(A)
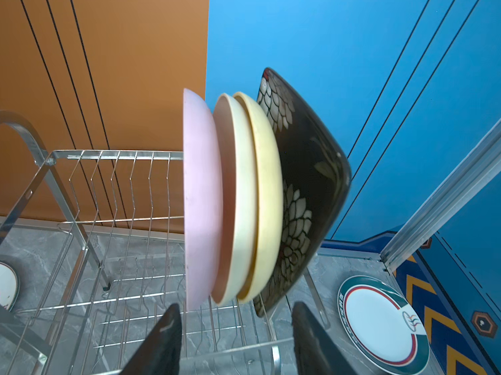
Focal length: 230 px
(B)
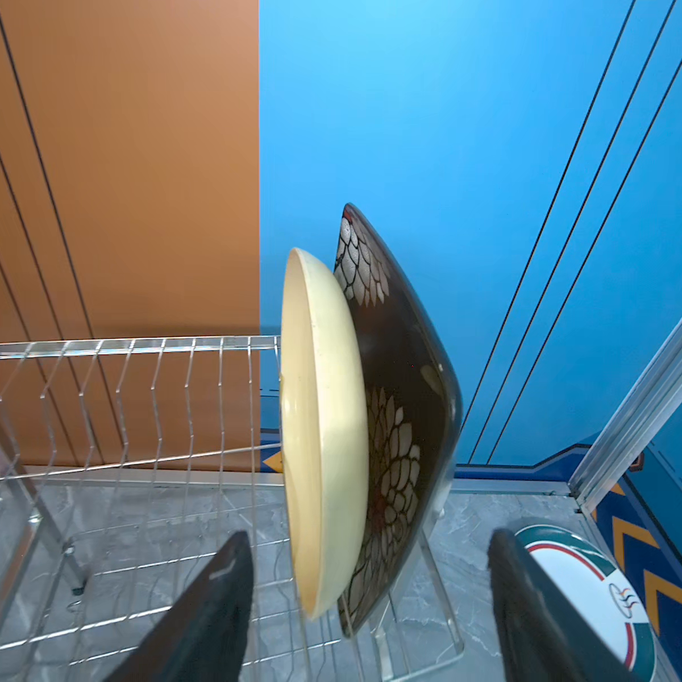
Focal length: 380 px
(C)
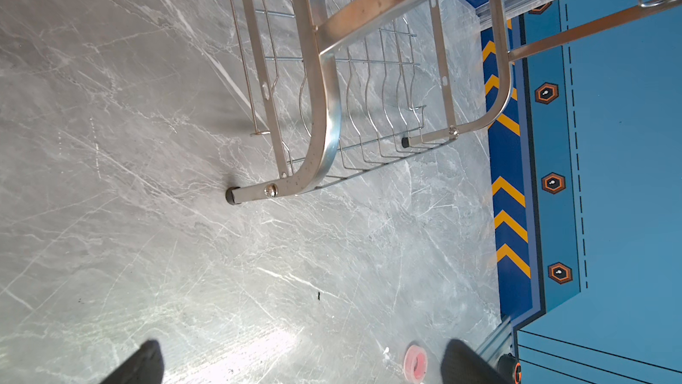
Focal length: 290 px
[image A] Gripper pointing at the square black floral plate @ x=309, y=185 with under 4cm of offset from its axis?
No
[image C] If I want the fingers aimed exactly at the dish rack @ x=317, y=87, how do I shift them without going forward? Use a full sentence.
In the wrist camera view, aligning the jaws with the dish rack @ x=317, y=87 takes a move of 0.9cm right and 6.6cm up.
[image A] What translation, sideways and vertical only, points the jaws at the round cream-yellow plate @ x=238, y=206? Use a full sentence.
For a straight-on approach to the round cream-yellow plate @ x=238, y=206, shift the end effector 0.3cm right and 0.9cm up.
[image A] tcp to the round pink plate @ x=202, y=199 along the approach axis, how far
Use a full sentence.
Projected onto the approach axis, the distance from the fingertips to the round pink plate @ x=202, y=199 comes to 6.5cm.
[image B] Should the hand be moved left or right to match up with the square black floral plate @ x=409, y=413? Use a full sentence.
With respect to the fingers, the square black floral plate @ x=409, y=413 is located on the right.
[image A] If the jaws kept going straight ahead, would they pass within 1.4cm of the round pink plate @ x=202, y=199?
No
